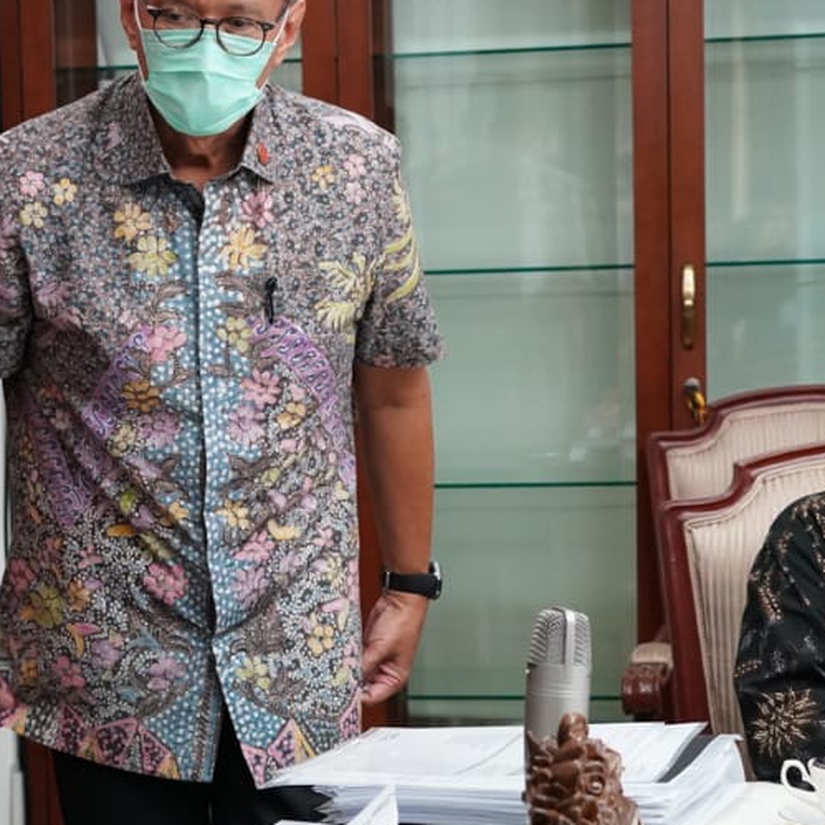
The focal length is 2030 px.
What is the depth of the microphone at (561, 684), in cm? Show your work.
Edges: (558, 607), (554, 736)
Actual span across the line of sight ≈ 9.2 cm
Apparent span = √((558 - 554)² + (736 - 607)²) = 129 px
Depth = focal length × actual span / apparent span = 2030 × 9.2 / 129 = 144.8 cm
